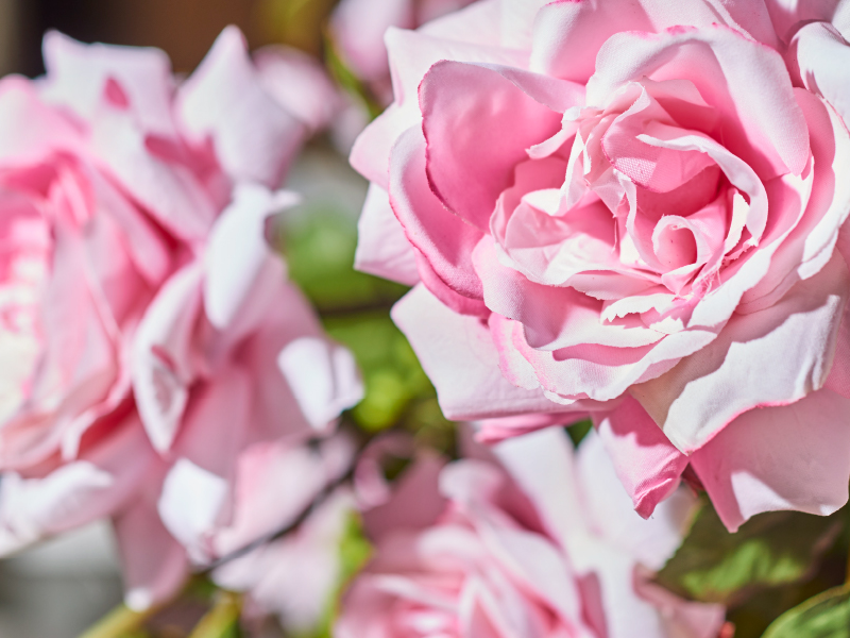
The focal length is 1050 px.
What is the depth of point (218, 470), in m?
0.203
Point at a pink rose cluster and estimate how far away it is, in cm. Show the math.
Pixel: (128, 309)
Edge pixels: (95, 45), (159, 598)
Size in pixels = sqrt((159 - 95)^2 + (598 - 45)^2) = 557 px
Physical size ≈ 11.4 cm
Distance = focal length * physical size / size in pixels = 1050 * 11.4 / 557 = 21.5 cm
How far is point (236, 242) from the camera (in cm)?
19.5
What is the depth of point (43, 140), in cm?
21.8
